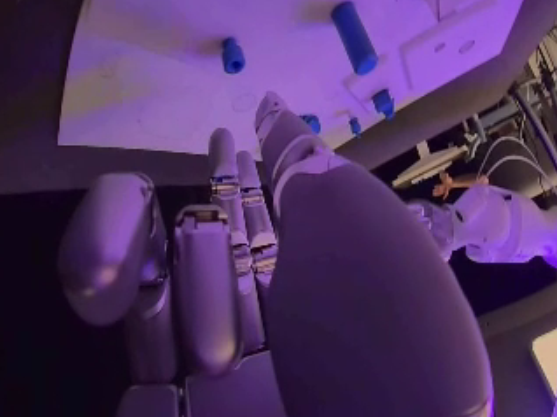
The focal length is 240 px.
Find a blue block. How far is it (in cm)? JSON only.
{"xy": [359, 49], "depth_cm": 12.3}
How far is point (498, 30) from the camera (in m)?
0.209
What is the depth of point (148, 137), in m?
0.181
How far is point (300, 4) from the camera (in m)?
0.130
